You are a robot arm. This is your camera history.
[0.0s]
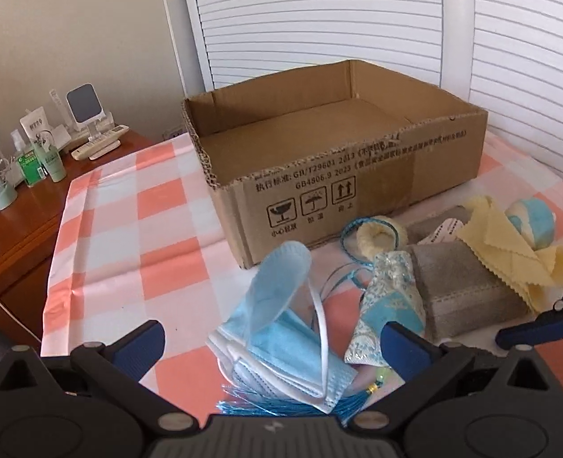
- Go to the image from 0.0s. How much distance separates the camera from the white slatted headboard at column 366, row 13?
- About 500mm
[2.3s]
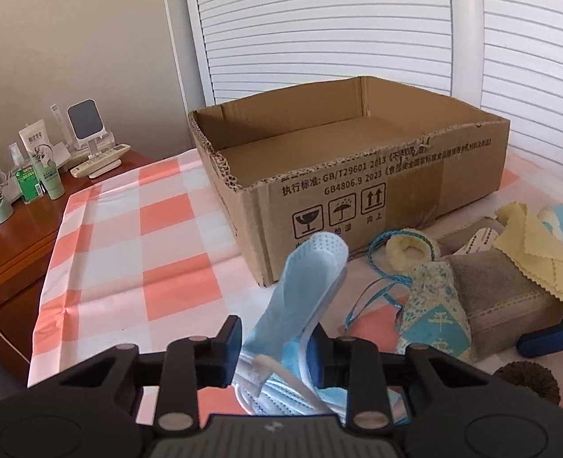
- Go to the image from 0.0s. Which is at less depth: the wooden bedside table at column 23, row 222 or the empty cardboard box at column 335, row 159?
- The empty cardboard box
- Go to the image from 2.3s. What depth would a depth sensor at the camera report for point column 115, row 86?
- About 784mm
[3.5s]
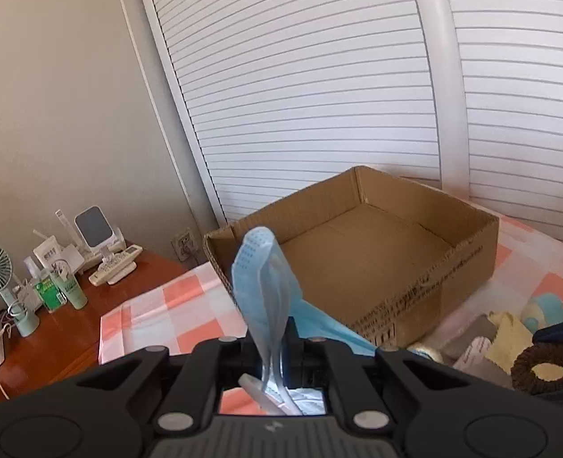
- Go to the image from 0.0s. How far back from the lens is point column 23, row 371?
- About 69mm
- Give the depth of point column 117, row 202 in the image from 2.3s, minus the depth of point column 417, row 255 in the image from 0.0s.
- 145mm
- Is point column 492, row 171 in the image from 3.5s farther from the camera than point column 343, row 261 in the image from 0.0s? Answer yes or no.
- Yes
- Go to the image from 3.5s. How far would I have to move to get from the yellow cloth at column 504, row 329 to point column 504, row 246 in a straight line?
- About 176mm
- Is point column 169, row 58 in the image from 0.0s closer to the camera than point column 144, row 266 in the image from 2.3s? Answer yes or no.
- No
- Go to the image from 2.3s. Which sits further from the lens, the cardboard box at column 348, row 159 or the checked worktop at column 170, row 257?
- The checked worktop
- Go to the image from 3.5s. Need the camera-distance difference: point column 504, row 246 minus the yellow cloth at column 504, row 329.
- About 134mm
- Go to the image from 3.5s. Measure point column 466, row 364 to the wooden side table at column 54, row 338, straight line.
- About 652mm
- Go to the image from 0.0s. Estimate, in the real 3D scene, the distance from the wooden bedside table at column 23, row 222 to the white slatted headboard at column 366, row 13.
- About 725mm
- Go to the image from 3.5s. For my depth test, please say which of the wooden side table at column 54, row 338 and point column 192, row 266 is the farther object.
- Point column 192, row 266
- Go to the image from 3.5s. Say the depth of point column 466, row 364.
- About 224mm
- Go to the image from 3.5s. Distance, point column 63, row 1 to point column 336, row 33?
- About 757mm
